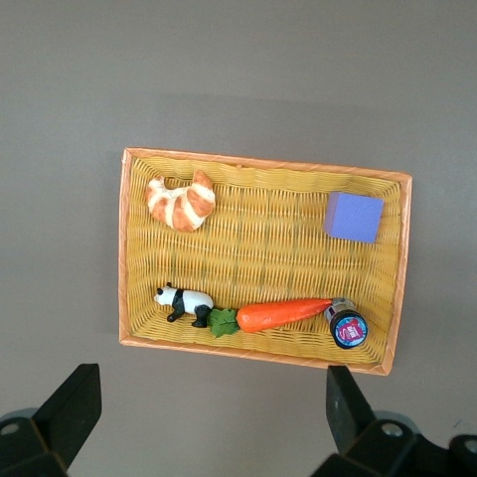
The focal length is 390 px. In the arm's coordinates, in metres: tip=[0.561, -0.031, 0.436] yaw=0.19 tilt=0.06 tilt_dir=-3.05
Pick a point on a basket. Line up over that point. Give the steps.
Basket: at (261, 248)
Spot straight below the gripper: (249, 259)
Error right in the picture ≈ 0.020 m
Error up in the picture ≈ 0.018 m
Picture right, in the arm's axes = (cos(yaw), sin(yaw)) = (cos(0.19), sin(0.19)) = (0.982, 0.189)
Picture up, in the arm's axes = (-sin(yaw), cos(yaw)) = (-0.189, 0.982)
Move = error right × picture right + error up × picture up = 0.020 × (0.982, 0.189) + 0.018 × (-0.189, 0.982) = (0.016, 0.021) m
New position = tip + move = (0.561, -0.031) + (0.016, 0.021) = (0.577, -0.010) m
Distance to move = √(0.016² + 0.021²) = 0.026 m
Lined up already (within 0.02 m)? 0.026 ≥ 0.02, so no
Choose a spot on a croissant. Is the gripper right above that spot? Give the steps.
Croissant: at (182, 208)
Spot straight below the gripper: (249, 259)
Error right in the picture ≈ -0.092 m
Error up in the picture ≈ 0.082 m
Picture right, in the arm's axes = (cos(yaw), sin(yaw)) = (cos(0.19), sin(0.19)) = (0.982, 0.189)
Picture up, in the arm's axes = (-sin(yaw), cos(yaw)) = (-0.189, 0.982)
Move = error right × picture right + error up × picture up = -0.092 × (0.982, 0.189) + 0.082 × (-0.189, 0.982) = (-0.106, 0.063) m
New position = tip + move = (0.561, -0.031) + (-0.106, 0.063) = (0.455, 0.032) m
Distance to move = √((-0.106)² + 0.063²) = 0.123 m
Lined up (within 0.02 m)? 0.123 ≥ 0.02, so no
